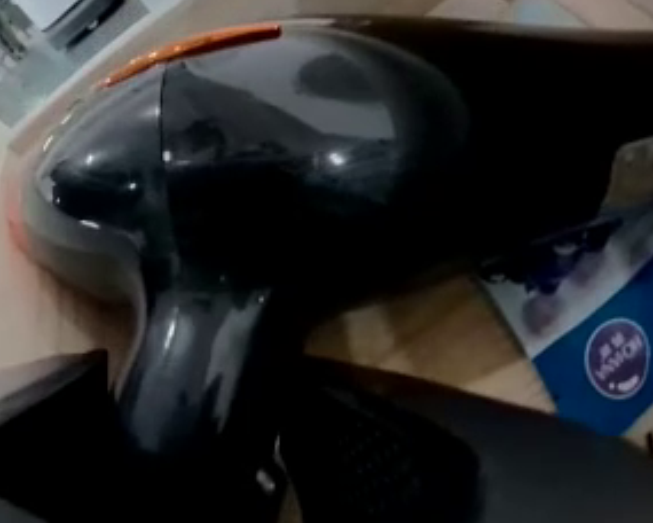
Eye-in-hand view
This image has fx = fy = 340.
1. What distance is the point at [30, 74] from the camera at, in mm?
1807 millimeters
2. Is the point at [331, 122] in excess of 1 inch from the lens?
Yep
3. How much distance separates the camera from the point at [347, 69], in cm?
7.6 centimeters
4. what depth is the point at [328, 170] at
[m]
0.072 meters
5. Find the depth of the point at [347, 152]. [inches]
2.8 inches
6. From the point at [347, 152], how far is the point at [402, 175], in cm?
1.4 centimeters
